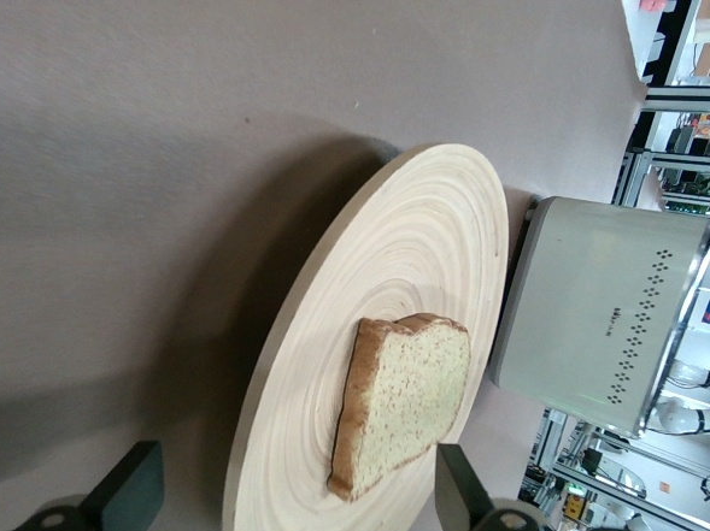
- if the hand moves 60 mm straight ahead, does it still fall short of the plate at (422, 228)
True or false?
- True
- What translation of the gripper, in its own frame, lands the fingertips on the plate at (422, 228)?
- 67 mm to the right, 91 mm up and 128 mm forward
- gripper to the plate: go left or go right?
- Right
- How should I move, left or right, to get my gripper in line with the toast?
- Right
